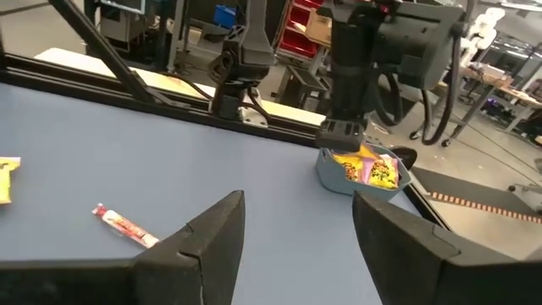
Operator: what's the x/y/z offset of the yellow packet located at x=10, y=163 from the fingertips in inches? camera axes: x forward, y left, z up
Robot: 6.7, 11.1, 0.3
